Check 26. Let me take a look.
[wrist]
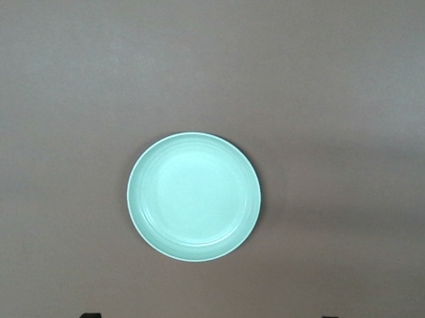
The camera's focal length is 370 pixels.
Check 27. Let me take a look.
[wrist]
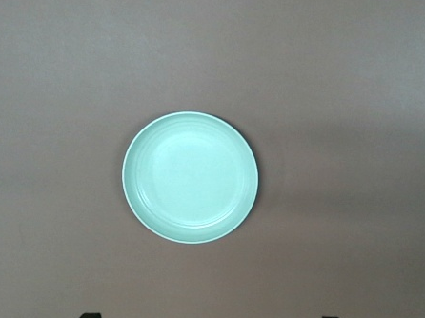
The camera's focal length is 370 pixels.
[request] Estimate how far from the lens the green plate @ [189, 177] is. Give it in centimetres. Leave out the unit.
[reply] 56.2
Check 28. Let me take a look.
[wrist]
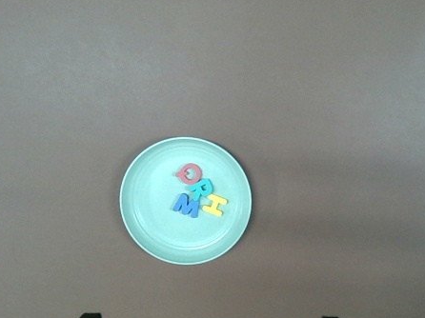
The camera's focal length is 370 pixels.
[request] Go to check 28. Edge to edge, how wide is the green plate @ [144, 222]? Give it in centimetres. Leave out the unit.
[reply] 20.0
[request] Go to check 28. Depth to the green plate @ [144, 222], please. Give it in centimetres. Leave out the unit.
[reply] 57.9
